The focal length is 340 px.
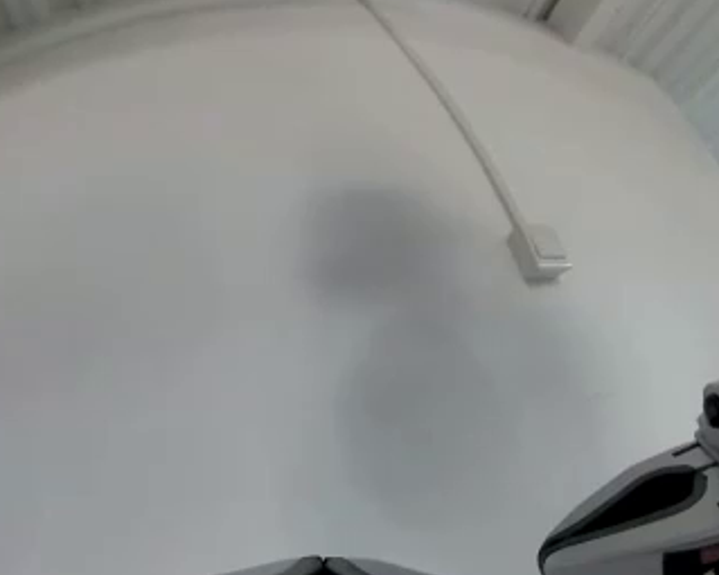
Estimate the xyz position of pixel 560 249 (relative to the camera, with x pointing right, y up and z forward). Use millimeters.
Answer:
(338, 79, 563)

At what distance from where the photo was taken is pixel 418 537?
343 mm

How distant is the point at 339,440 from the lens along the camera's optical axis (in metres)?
0.38

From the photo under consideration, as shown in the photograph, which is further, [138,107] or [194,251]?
[138,107]

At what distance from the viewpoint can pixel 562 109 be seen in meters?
0.94

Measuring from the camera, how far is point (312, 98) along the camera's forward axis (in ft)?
2.17

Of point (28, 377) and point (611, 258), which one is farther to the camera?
point (611, 258)

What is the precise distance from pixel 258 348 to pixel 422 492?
0.918 feet

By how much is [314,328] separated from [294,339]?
3.1 cm

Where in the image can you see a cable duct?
[465,129]

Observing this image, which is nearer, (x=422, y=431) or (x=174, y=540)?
(x=174, y=540)

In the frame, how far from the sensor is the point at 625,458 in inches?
18.69

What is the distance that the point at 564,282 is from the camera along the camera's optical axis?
598 millimetres

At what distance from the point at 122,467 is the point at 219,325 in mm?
214

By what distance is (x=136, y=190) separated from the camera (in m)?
0.49

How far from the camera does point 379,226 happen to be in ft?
1.78

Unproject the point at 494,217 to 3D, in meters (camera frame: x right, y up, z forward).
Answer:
(0.240, 0.132, 0.619)

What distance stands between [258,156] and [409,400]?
1.475 feet
